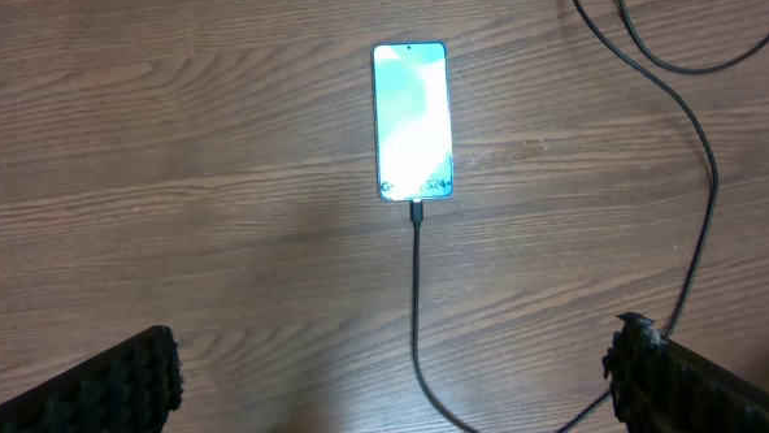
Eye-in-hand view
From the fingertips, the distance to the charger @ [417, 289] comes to 34.7 centimeters.
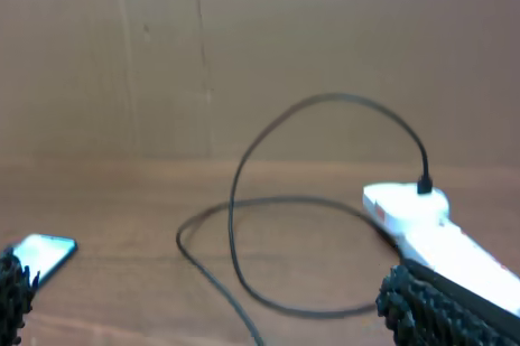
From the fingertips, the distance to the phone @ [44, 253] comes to 40.2 centimeters.
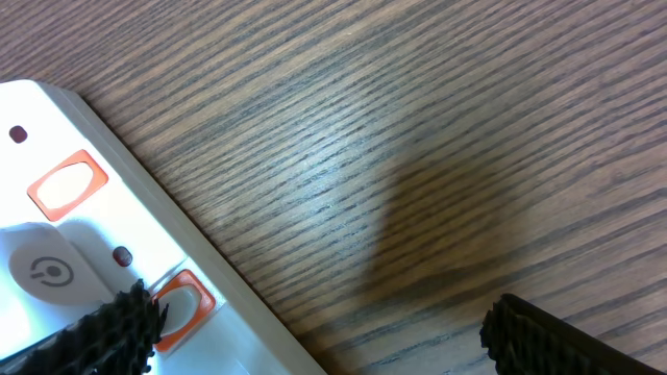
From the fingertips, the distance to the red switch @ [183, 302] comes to 4.6 centimeters.
